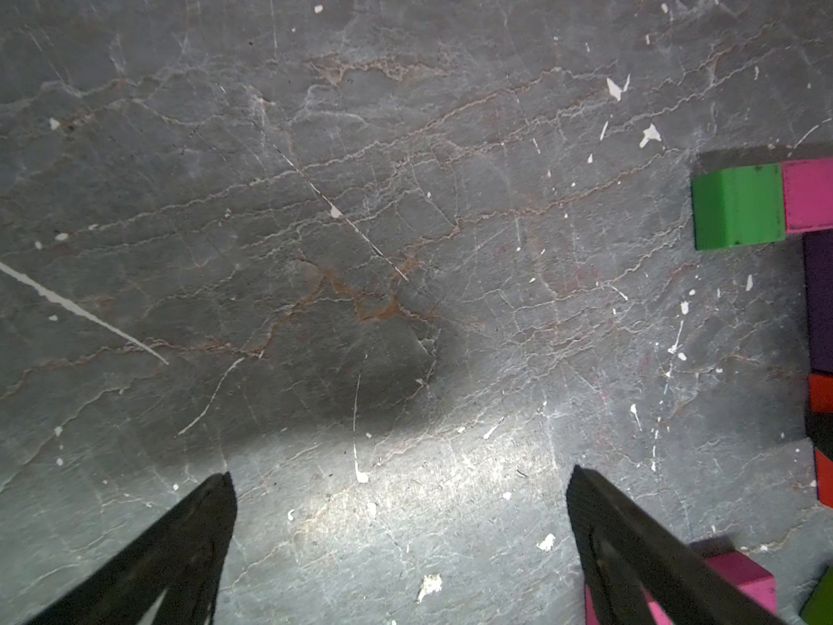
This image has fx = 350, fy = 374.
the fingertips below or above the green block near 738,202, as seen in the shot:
below
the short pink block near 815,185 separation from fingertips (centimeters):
20.8
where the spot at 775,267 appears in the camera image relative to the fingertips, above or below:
above
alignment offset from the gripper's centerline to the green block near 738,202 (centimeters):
right by 13.7 and up by 5.6
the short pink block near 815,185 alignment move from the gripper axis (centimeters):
right by 17.6 and up by 6.1
